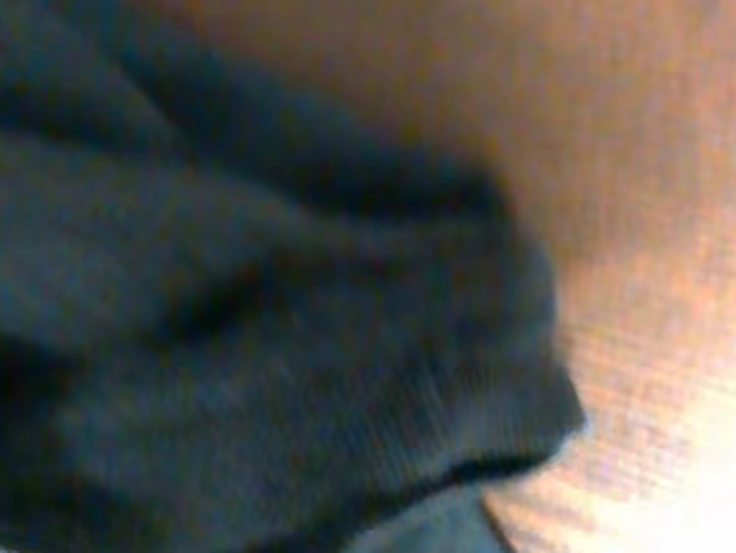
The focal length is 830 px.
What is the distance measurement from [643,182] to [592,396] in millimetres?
34

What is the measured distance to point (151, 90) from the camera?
144 mm

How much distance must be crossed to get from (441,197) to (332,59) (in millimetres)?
28

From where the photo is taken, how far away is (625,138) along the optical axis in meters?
0.126

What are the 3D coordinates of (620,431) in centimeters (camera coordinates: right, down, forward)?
(4.1, 2.5, 13.2)

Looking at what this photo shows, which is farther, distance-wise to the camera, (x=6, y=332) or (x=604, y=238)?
(x=6, y=332)

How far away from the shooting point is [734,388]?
0.415ft

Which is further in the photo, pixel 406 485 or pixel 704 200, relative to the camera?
pixel 406 485

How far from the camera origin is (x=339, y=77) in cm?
13.5

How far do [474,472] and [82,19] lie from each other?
0.103 meters

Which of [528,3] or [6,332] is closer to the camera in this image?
[528,3]

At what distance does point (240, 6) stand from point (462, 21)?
3.7 cm

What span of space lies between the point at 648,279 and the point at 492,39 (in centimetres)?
4.4

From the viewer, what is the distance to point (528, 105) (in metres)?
0.129

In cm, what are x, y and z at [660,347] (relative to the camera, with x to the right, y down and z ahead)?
(4.6, 1.1, 12.8)

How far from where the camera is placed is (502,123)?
130mm

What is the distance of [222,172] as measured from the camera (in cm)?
14.3

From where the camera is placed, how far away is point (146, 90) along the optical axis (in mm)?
144

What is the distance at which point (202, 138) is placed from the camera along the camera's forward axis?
0.144 metres

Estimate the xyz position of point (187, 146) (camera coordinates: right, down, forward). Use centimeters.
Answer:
(-3.1, -2.2, 14.4)

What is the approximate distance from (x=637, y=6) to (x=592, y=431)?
65 millimetres
